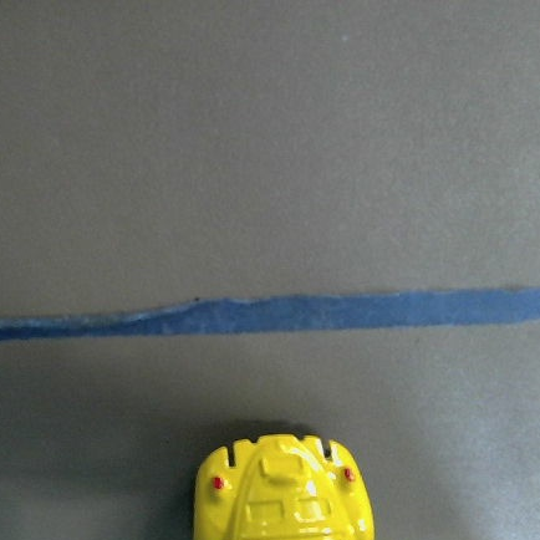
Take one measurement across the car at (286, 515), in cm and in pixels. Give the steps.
Actual size ≈ 4.3 cm
Endpoints: (194, 515), (372, 515)
Apparent size = 372 − 194 = 178 px
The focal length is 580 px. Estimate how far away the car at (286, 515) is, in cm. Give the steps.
Depth = focal length × actual size ÷ apparent size = 580 × 4.3 ÷ 178 = 14.0 cm
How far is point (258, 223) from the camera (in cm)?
13.9
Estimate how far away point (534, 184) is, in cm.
14.0
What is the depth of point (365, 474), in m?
0.166
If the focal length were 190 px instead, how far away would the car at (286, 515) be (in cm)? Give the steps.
Depth = focal length × actual size ÷ apparent size = 190 × 4.3 ÷ 178 = 4.6 cm
